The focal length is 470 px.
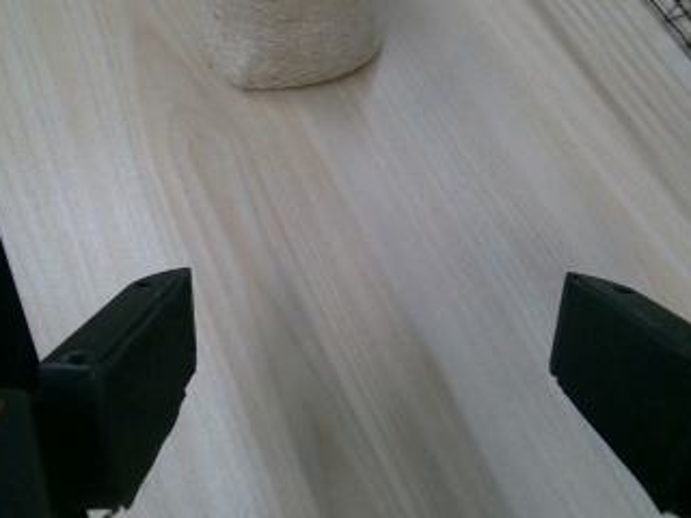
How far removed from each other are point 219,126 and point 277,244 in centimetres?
4.8

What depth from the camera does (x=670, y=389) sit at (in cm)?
6.9

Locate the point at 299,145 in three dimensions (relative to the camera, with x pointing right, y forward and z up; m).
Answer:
(-0.016, 0.160, 0.039)

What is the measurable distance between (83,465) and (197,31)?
0.159m

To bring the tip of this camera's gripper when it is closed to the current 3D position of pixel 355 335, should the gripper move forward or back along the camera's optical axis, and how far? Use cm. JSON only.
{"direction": "forward", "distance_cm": 3.1}

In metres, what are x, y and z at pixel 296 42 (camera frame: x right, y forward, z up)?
(-0.016, 0.156, 0.073)

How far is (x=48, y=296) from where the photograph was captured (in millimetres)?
144

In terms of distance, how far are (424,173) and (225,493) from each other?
0.378ft

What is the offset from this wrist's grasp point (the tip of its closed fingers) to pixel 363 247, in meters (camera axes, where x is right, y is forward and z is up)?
(0.001, 0.038, 0.010)

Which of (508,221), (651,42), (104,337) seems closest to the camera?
(104,337)

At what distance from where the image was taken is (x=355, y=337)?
14.3cm

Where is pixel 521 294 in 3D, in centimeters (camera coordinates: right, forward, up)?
(5.4, 14.8, -1.1)

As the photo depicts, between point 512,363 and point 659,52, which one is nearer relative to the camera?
point 512,363

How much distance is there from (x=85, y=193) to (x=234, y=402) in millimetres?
86

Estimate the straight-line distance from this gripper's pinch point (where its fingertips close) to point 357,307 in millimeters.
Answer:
34

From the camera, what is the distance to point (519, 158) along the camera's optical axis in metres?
0.161

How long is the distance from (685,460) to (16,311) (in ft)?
0.878

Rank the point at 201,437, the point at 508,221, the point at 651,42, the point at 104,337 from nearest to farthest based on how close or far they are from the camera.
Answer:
the point at 104,337, the point at 201,437, the point at 508,221, the point at 651,42

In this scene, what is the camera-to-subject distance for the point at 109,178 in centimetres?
15.5

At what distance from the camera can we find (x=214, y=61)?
0.166m

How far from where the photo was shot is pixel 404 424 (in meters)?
0.136

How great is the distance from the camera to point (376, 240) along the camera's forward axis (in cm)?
15.1

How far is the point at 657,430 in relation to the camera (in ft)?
0.235

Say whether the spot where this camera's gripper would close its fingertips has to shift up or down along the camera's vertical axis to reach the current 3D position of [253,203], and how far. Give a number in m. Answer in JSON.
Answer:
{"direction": "up", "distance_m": 0.025}

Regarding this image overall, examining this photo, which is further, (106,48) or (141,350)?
(106,48)

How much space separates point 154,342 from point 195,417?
6.9 cm

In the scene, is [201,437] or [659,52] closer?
[201,437]
